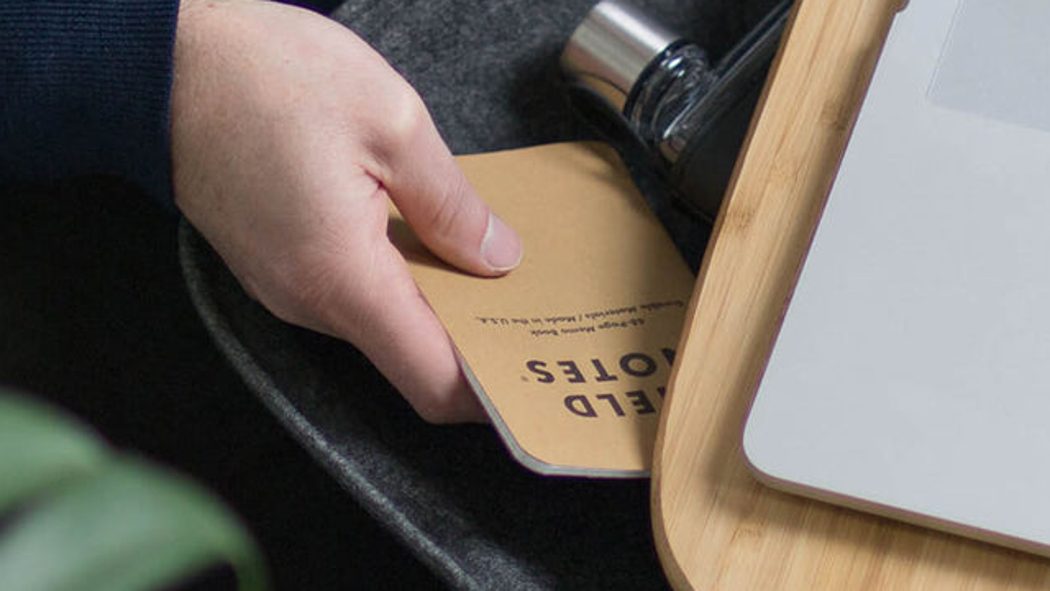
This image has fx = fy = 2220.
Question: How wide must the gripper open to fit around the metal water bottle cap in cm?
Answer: About 4.0 cm.

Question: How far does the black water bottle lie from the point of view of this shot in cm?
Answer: About 89.1 cm.

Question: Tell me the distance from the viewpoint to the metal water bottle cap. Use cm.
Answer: About 89.8 cm.

